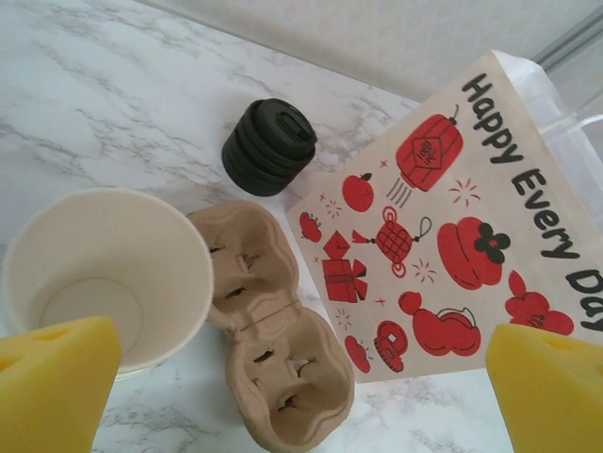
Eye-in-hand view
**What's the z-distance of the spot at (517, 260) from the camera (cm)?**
25.6

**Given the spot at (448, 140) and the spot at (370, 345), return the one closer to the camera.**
spot at (448, 140)

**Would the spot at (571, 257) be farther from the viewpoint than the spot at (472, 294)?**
no

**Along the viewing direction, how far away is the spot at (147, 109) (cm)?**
40.0

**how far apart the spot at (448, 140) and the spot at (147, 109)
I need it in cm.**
31.1

